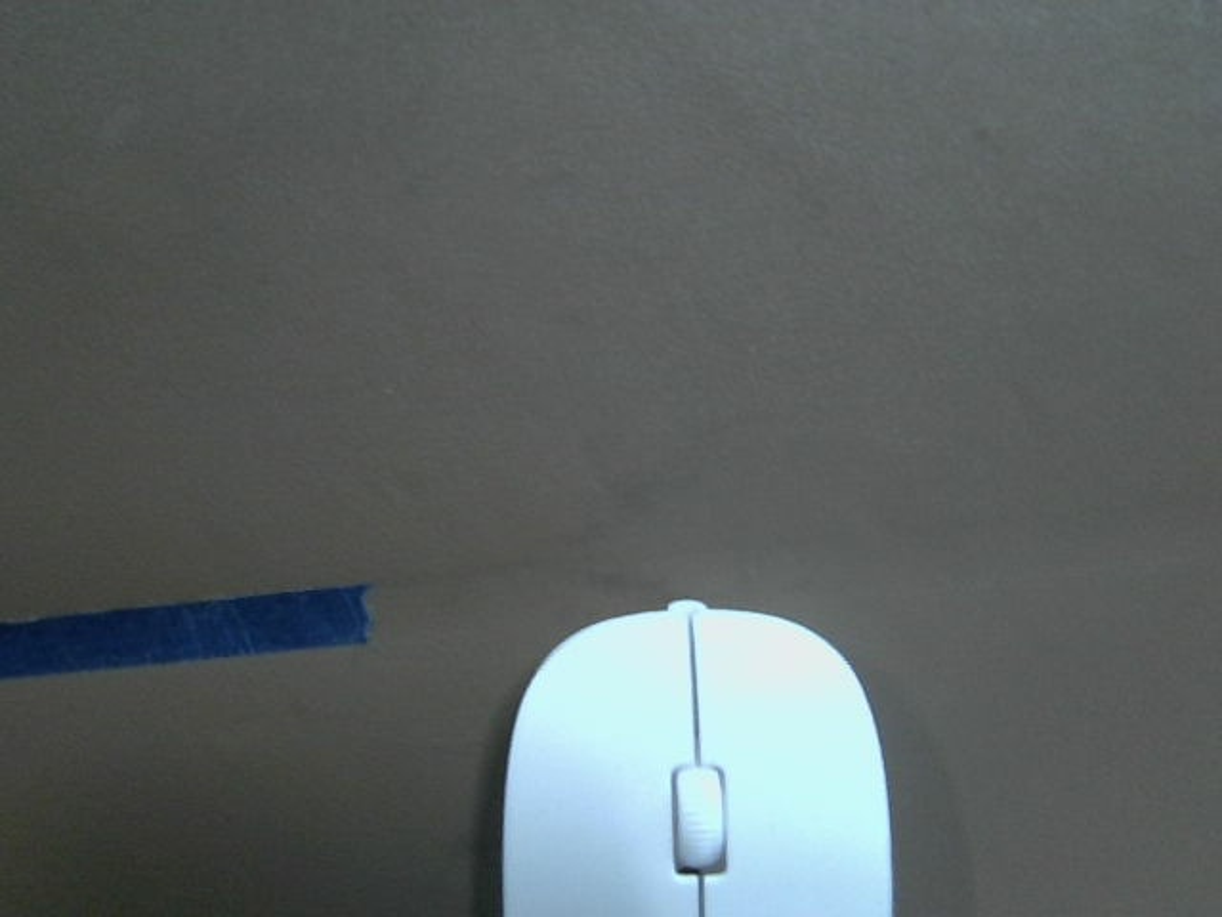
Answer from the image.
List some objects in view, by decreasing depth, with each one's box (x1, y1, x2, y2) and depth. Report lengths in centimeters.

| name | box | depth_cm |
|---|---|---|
| blue tape strip | [0, 585, 370, 678] | 14.3 |
| white computer mouse | [502, 600, 892, 917] | 12.4 |

